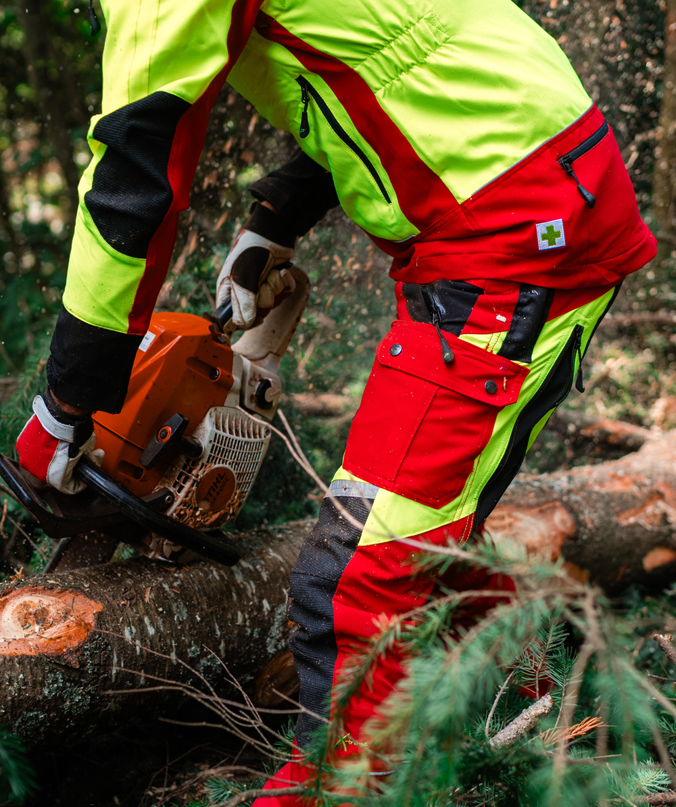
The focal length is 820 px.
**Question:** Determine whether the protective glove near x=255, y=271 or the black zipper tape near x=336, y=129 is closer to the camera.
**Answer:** The black zipper tape

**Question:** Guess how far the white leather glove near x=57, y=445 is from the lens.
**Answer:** Approx. 36.4 inches

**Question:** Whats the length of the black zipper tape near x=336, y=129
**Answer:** Approx. 6.8 inches

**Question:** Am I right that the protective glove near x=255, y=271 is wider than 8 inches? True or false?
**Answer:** False

